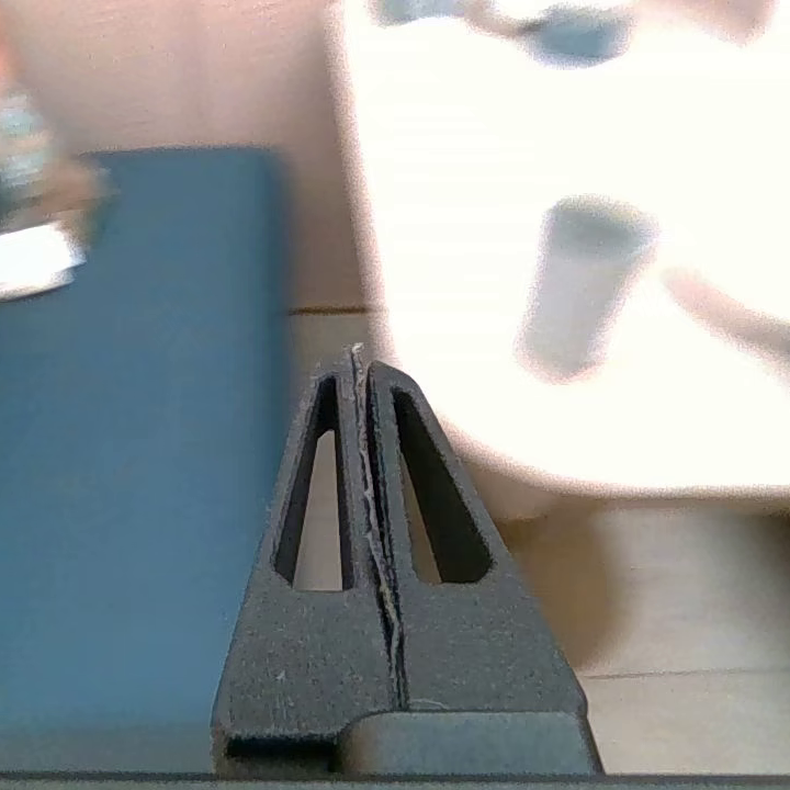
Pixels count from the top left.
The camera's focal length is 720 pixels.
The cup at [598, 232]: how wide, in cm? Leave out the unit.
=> 6
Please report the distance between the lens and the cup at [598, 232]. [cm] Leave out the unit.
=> 51
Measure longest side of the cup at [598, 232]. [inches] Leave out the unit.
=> 5
